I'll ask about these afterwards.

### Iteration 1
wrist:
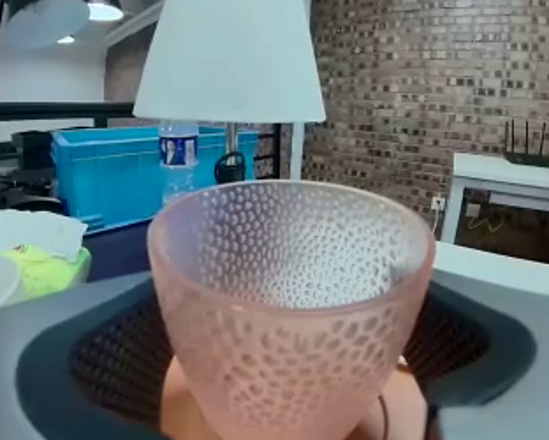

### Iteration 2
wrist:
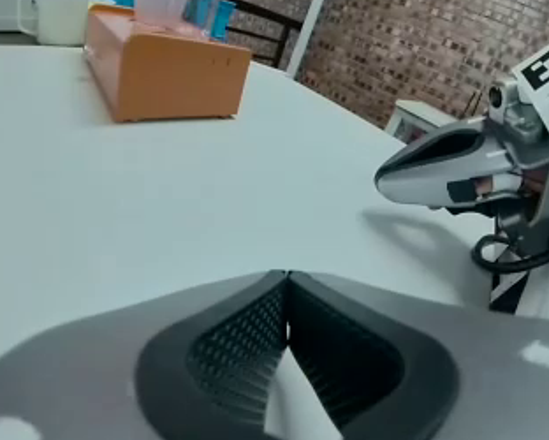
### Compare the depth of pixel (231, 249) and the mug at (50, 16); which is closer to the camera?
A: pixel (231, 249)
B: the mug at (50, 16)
A

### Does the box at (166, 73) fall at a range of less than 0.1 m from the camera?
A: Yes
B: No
B

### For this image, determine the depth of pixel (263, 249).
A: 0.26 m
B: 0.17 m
B

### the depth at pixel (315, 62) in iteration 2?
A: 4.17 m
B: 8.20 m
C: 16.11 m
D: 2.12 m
D

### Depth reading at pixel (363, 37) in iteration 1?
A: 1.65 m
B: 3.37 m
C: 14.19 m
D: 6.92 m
A

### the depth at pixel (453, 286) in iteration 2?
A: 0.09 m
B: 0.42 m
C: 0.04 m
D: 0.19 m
D

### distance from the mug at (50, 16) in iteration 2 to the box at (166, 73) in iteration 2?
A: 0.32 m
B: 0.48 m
A

